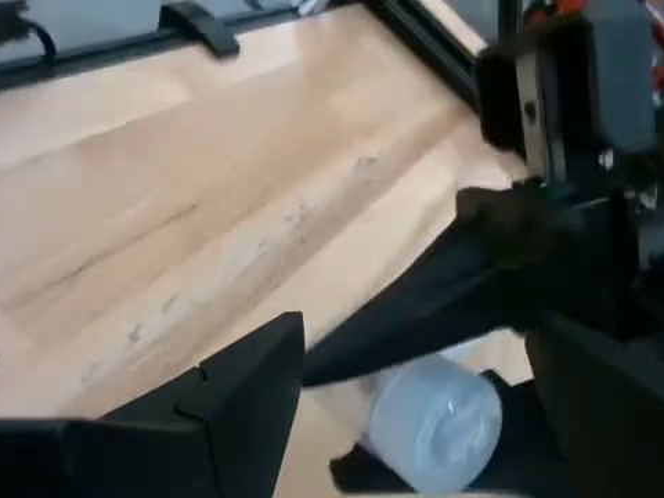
[request] Which object, the surface at x=154, y=35 or the surface at x=376, y=36, has more distance to the camera? Reply in plain English.
[reply] The surface at x=376, y=36 sits farther back.
[request] Which lies at the greater depth: the surface at x=274, y=29 or the surface at x=340, y=186? Reply in plain English.
[reply] My answer is the surface at x=274, y=29.
[request] What depth does the camera see the surface at x=259, y=129 at? Round it. Reply in plain English.
[reply] I'd say 0.34 m.
[request] Between the surface at x=429, y=143 and the surface at x=358, y=260, which is further from where the shot was taken? Reply in plain English.
[reply] The surface at x=429, y=143, I'd say.
[request] Measure how far the surface at x=259, y=129 and the surface at x=340, y=186 are from each other. Round it. Reply in plain English.
[reply] About 0.07 m, straight-line.
